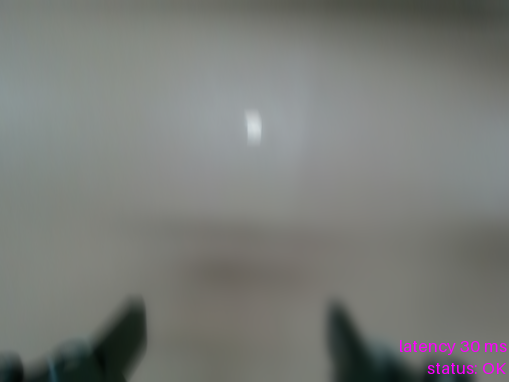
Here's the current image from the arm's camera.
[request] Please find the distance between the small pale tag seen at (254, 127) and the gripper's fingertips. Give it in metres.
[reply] about 0.423m
